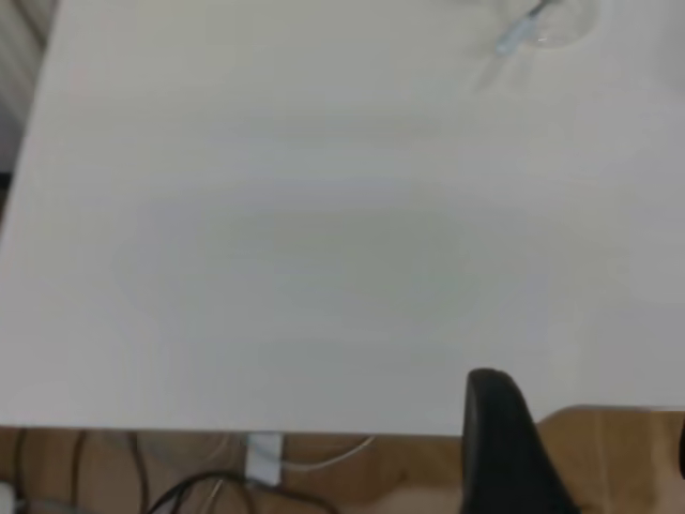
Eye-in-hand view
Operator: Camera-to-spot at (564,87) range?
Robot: Approximately 56.7 centimetres
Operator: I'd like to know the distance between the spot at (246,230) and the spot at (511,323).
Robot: Approximately 22.0 centimetres
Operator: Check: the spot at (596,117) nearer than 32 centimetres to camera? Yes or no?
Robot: No
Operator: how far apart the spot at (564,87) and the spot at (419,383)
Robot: Approximately 28.7 centimetres
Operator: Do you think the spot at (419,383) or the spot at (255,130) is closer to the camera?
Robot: The spot at (419,383)
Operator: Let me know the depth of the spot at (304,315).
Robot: Approximately 50.4 centimetres
